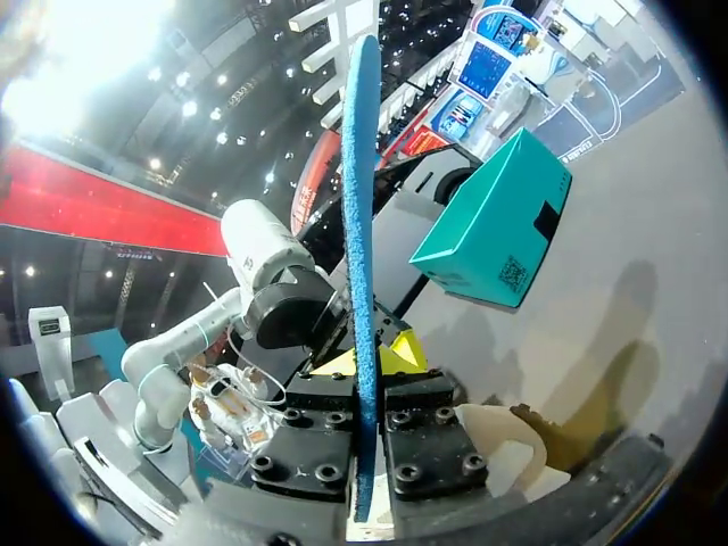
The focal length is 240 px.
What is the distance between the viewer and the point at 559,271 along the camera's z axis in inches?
10.35

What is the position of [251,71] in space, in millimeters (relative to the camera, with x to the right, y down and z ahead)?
(-2752, -4487, 3833)

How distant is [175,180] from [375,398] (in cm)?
649.7

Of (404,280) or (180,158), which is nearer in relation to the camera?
(404,280)

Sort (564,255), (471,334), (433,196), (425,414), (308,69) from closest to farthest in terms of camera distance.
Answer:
(425,414) → (564,255) → (471,334) → (433,196) → (308,69)

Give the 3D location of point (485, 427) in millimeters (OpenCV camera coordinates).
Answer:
(70, 100, 108)

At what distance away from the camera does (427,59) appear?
593.0cm

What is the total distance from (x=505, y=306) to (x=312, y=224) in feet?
8.28

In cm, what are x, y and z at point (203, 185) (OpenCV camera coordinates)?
(-420.6, -192.7, 485.1)

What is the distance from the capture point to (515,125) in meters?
4.32

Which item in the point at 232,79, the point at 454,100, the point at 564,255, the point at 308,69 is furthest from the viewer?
the point at 454,100

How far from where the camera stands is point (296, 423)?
0.06 meters

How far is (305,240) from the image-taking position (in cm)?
268.6

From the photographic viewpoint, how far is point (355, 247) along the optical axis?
3.18 inches

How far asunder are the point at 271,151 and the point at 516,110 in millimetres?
6510

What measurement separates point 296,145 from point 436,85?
197.58 inches

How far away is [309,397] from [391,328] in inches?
5.57

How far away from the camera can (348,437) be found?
6.0 cm

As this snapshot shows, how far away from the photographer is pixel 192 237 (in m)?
4.94

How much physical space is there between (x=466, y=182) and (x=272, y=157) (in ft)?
21.77

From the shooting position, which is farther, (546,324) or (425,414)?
(546,324)

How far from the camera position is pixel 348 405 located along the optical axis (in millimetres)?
72

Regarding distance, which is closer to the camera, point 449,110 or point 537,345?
point 537,345
